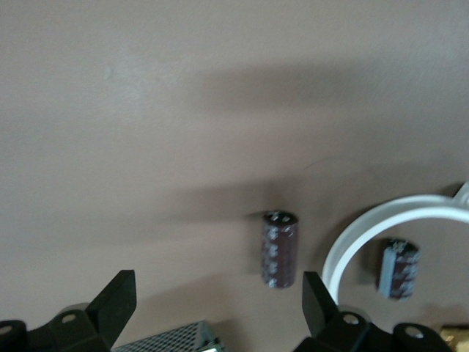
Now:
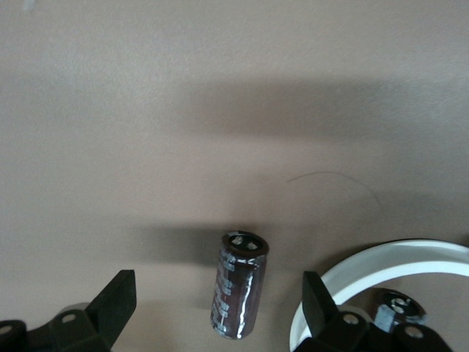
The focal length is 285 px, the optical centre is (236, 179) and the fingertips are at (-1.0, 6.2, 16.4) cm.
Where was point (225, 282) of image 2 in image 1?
[271, 247]
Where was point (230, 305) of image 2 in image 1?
[276, 263]
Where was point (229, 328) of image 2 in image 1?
[278, 280]
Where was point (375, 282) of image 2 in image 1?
[378, 231]
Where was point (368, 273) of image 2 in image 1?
[373, 225]
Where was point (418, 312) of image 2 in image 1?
[414, 248]
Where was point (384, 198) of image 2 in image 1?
[377, 170]
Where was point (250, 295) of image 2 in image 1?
[290, 254]
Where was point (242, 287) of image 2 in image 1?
[284, 250]
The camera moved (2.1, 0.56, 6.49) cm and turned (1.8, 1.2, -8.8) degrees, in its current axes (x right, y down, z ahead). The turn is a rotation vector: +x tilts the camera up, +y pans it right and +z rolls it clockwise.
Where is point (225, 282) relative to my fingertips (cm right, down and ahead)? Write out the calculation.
Same point in image 1: (271, 247)
Lens distortion: small
With the camera's turn undone = (271, 247) rotated by (-1.8, -1.2, 8.8) degrees = (254, 261)
Disparity in x = 254 - 225 = 29 px
Pixels from centre = 254 - 236 = 18 px
Depth = (focal length · move right - pixels from centre · move ahead) / disparity = (285 · 2.1 - 18 · 6.49) / 29 = (598.5 - 116.82) / 29 = 481.68 / 29 = 16.6 cm
Right of the camera = (x - centre x) · depth / focal length = (225 - 236) · 16.6 / 285 = -0.6 cm
Down from the camera = (y - centre y) · depth / focal length = (282 - 179) · 16.6 / 285 = 6.0 cm
Offset = (right, down, depth) - fingertips = (-0.6, 6.0, 16.6) - (-1.0, 6.2, 16.4) = (0.4, -0.2, 0.2) cm
If I closed now, would that point be between the fingertips? yes
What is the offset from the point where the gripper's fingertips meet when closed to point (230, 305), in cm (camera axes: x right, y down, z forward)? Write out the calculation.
Same point in image 1: (276, 263)
Lens distortion: small
With the camera's turn undone = (276, 263) rotated by (-1.8, -1.2, 8.8) degrees = (256, 277)
Disparity in y = 277 - 305 = -28 px
Pixels from centre = 277 - 179 = 98 px
Depth = (focal length · move down - pixels from centre · move ahead) / disparity = (285 · 0.56 - 98 · 6.49) / (-28) = (159.6 - 636.02) / (-28) = -476.42 / (-28) = 17.0 cm
Right of the camera = (x - centre x) · depth / focal length = (230 - 236) · 17.0 / 285 = -0.4 cm
Down from the camera = (y - centre y) · depth / focal length = (305 - 179) · 17.0 / 285 = 7.5 cm
Offset = (right, down, depth) - fingertips = (-0.4, 7.5, 17.0) - (-1.0, 6.2, 16.4) = (0.6, 1.3, 0.6) cm
If I closed now, would that point be between the fingertips? maybe
